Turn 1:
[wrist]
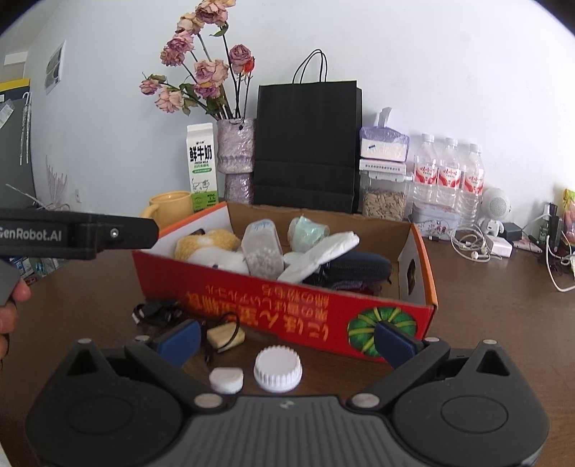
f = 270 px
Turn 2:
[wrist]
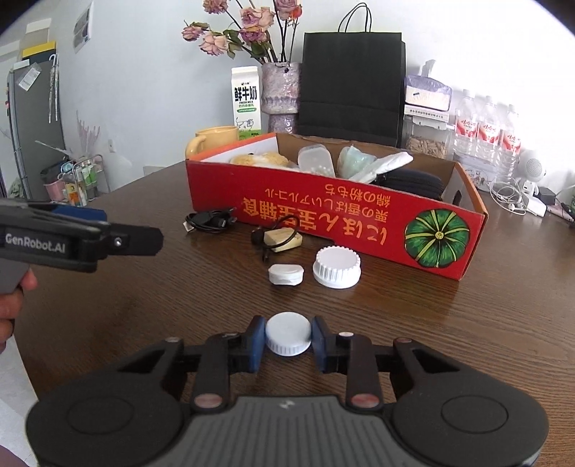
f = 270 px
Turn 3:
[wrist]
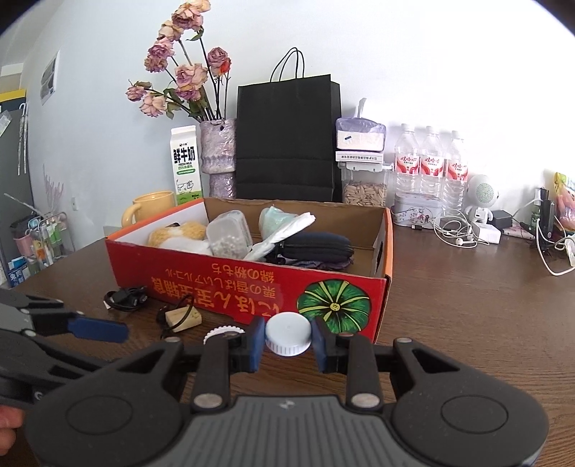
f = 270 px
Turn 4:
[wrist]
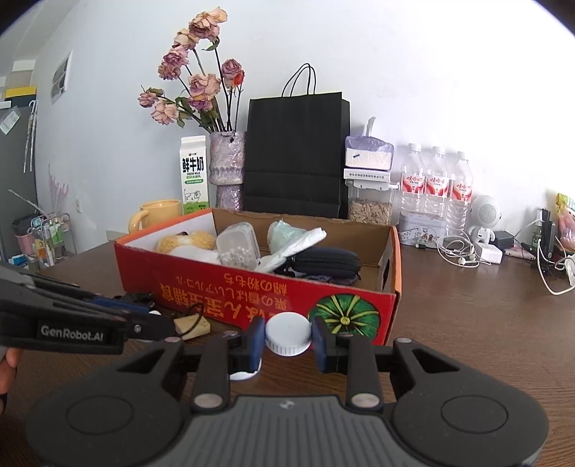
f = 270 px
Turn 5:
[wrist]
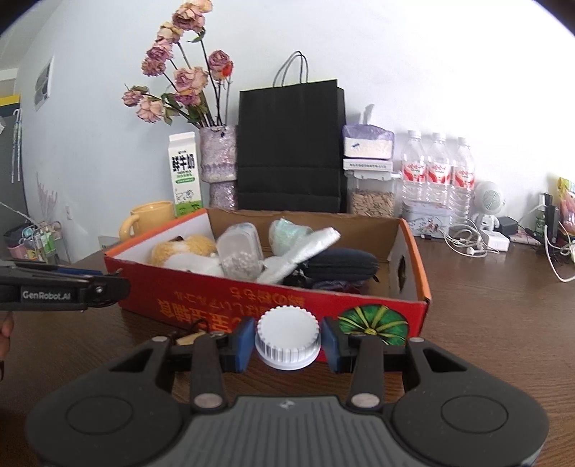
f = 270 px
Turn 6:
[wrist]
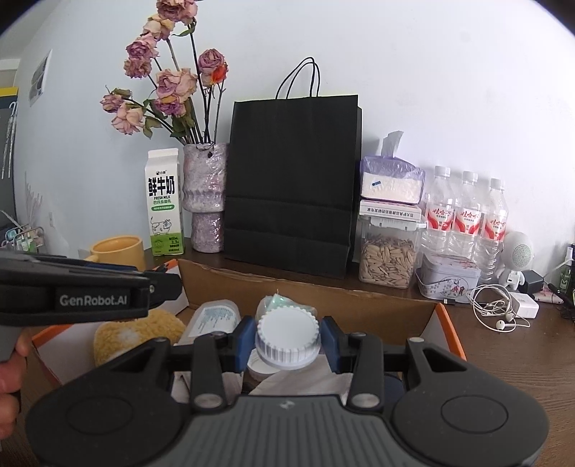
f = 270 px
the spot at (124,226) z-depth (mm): 818
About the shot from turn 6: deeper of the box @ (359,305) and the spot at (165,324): box @ (359,305)
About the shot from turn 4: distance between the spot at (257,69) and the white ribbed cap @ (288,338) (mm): 801
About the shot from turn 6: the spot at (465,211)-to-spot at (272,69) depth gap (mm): 76
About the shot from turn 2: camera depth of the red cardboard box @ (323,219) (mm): 251
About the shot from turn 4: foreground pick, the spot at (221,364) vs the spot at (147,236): spot at (221,364)
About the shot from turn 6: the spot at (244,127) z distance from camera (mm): 469
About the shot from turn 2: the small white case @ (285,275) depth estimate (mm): 205
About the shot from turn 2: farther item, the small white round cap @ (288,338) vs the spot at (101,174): spot at (101,174)
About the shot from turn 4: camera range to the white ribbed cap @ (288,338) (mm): 133
